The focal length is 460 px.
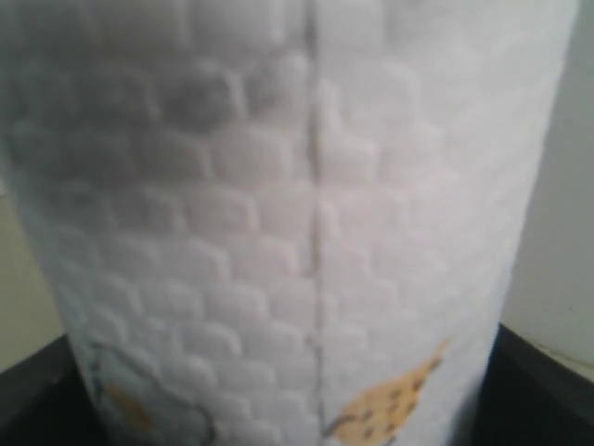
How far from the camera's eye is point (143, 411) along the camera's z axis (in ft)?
0.208

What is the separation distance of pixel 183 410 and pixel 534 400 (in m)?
0.051

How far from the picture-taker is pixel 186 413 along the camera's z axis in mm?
62

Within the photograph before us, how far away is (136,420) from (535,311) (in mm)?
360

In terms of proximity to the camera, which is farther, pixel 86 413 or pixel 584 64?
pixel 584 64

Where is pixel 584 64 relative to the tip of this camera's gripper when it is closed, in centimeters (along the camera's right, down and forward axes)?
(16.1, -10.9, 13.7)

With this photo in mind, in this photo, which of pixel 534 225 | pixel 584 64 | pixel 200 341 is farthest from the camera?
pixel 534 225

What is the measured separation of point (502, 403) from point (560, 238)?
0.934 ft

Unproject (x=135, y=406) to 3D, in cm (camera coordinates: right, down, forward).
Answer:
(-2.2, 2.8, 6.3)

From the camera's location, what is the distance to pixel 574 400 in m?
0.063

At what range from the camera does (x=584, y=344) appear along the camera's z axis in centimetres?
34.3

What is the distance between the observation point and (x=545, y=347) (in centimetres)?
36.6

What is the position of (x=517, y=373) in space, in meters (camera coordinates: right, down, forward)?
(0.035, 0.027, 0.073)

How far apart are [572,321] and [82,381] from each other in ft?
1.189

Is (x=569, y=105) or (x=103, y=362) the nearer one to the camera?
(x=103, y=362)

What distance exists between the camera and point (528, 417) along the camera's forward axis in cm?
6.6

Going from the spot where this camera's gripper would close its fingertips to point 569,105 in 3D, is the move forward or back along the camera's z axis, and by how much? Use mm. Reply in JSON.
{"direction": "forward", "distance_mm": 151}

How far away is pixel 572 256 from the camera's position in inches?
12.40

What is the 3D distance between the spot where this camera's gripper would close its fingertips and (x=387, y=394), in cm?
5.9

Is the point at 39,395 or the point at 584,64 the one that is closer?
the point at 39,395

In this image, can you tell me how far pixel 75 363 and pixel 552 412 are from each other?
70mm

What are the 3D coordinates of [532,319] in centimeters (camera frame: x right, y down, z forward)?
(18.5, 9.0, 36.1)

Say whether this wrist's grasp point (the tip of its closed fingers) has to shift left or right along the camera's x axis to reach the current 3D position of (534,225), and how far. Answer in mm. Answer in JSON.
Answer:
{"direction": "right", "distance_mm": 167}

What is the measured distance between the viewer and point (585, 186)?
287 millimetres

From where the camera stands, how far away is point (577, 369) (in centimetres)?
34.7

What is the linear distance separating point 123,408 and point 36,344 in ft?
1.373

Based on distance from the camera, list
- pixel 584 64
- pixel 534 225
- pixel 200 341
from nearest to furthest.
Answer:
pixel 200 341 → pixel 584 64 → pixel 534 225
